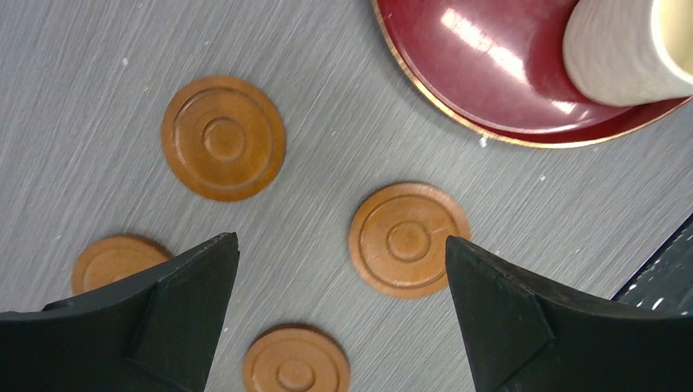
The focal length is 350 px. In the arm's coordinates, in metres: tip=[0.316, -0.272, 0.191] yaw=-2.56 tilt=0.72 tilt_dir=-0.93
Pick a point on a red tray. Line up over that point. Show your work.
Red tray: pixel (477, 48)
Going straight down, the gripper lands at: (352, 188)
Gap right in the picture ≈ 0.103 m
Gap up in the picture ≈ 0.119 m
Picture right, in the arm's axes = (cos(yaw), sin(yaw)) = (cos(-2.56), sin(-2.56)) = (-0.836, -0.549)
Picture up, in the arm's axes = (-sin(yaw), cos(yaw)) = (0.549, -0.836)
Move = gap right × picture right + gap up × picture up = 0.103 × (-0.836, -0.549) + 0.119 × (0.549, -0.836) = (-0.021, -0.156) m
Target = tip + move = (0.316, -0.272) + (-0.021, -0.156) = (0.295, -0.428) m
Distance to move = √((-0.021)² + (-0.156)²) = 0.157 m
Lined up already (within 0.02 m)? 0.157 ≥ 0.02, so no
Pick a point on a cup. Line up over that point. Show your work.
Cup: pixel (628, 36)
Going straight down, the gripper lands at: (352, 188)
Gap right in the picture ≈ 0.175 m
Gap up in the picture ≈ 0.108 m
Picture right, in the arm's axes = (cos(yaw), sin(yaw)) = (cos(-2.56), sin(-2.56)) = (-0.836, -0.549)
Picture up, in the arm's axes = (-sin(yaw), cos(yaw)) = (0.549, -0.836)
Move = gap right × picture right + gap up × picture up = 0.175 × (-0.836, -0.549) + 0.108 × (0.549, -0.836) = (-0.087, -0.186) m
Target = tip + move = (0.316, -0.272) + (-0.087, -0.186) = (0.229, -0.458) m
Distance to move = √((-0.087)² + (-0.186)²) = 0.205 m
Lined up already (within 0.02 m)? 0.205 ≥ 0.02, so no
